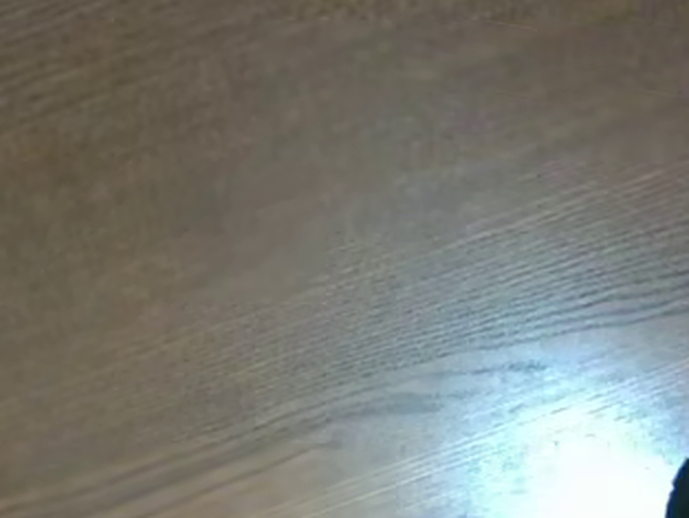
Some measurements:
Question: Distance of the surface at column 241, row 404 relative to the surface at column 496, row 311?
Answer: Roughly 115 mm

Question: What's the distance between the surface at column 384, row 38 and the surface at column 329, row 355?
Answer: Roughly 130 mm

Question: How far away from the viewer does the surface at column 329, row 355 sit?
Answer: Roughly 302 mm

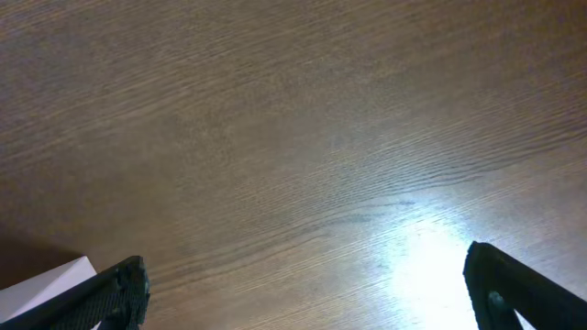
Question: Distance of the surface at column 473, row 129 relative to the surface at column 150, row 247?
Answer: Roughly 347 mm

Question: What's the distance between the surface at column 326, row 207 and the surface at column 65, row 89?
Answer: Roughly 264 mm

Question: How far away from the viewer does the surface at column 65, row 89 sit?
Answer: Roughly 262 mm

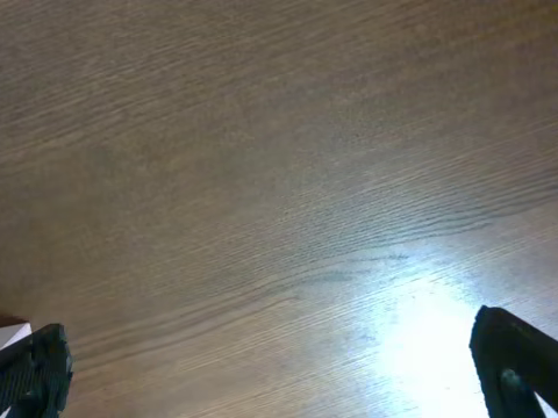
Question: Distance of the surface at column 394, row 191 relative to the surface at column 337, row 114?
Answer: Roughly 76 mm

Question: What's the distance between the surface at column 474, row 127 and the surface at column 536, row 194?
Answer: Roughly 81 mm

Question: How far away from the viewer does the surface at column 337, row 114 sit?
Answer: Roughly 288 mm

